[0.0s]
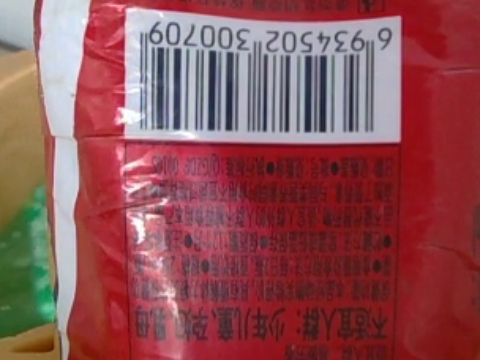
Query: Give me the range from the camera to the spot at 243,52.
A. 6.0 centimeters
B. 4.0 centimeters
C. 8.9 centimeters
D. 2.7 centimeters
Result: A
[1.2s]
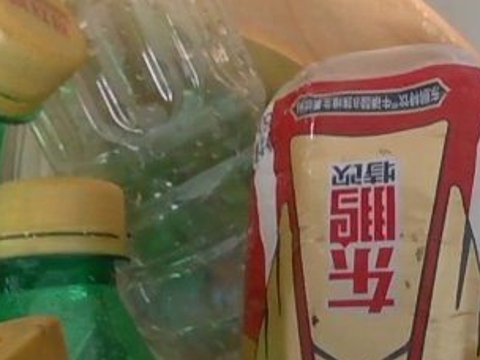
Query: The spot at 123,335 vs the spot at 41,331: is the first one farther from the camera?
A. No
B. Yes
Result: B
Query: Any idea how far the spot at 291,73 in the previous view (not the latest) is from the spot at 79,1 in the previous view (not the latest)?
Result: 2.2 centimeters
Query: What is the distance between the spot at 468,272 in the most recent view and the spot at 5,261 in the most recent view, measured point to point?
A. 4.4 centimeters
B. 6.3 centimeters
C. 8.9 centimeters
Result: C
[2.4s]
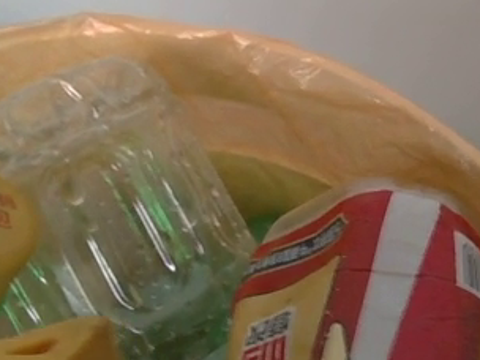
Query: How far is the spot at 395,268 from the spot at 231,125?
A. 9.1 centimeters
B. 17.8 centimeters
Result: A
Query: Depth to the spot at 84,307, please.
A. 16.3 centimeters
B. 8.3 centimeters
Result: A
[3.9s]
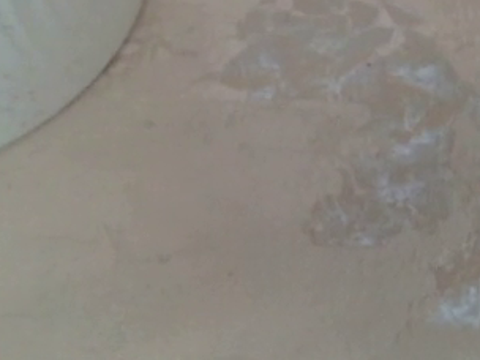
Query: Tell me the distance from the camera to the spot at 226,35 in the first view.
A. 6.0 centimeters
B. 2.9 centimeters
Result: A
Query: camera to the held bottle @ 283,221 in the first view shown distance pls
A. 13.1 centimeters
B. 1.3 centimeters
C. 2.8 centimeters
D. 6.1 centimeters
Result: D
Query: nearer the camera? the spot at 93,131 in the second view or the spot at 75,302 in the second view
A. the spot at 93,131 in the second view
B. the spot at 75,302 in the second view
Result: B
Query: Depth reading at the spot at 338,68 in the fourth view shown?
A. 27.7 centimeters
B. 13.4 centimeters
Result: A
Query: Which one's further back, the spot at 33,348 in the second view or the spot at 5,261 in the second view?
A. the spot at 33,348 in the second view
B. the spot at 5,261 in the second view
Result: B
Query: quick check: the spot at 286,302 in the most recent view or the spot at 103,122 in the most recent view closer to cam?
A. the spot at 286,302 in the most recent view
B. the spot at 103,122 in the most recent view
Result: A
